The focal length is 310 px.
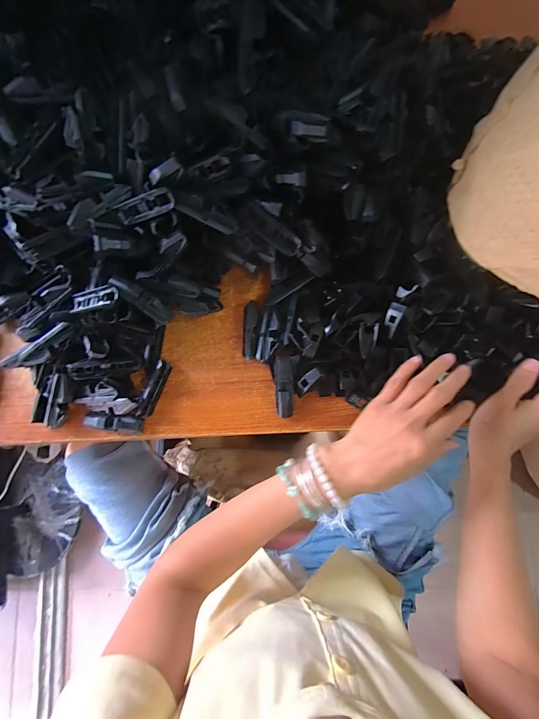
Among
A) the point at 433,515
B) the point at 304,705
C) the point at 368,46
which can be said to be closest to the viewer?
the point at 304,705

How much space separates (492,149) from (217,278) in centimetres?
30.5

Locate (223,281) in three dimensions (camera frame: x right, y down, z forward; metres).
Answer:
(-0.061, -0.102, 0.411)

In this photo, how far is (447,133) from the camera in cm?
39.8

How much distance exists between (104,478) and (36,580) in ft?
2.664

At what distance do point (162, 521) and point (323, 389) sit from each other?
0.306 metres

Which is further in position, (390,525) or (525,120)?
(390,525)

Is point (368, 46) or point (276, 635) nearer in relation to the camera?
point (276, 635)

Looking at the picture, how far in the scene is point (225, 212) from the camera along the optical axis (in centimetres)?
31.6

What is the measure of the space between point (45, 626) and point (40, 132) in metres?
1.231

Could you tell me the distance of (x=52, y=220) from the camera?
13.61 inches

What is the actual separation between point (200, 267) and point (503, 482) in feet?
1.340

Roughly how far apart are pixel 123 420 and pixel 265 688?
0.949 ft

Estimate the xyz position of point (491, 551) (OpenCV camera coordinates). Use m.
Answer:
(0.226, 0.195, 0.320)

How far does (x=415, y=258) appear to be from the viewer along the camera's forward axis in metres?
0.359

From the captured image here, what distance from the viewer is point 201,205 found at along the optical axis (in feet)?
1.040

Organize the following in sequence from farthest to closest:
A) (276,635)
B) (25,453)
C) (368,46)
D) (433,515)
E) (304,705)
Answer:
(25,453) → (433,515) → (368,46) → (276,635) → (304,705)

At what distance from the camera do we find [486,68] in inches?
15.50

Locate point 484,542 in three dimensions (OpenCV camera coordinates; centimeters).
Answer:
(22.3, 19.0, 32.6)

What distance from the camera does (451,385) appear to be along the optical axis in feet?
0.942

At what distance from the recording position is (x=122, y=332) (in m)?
0.375
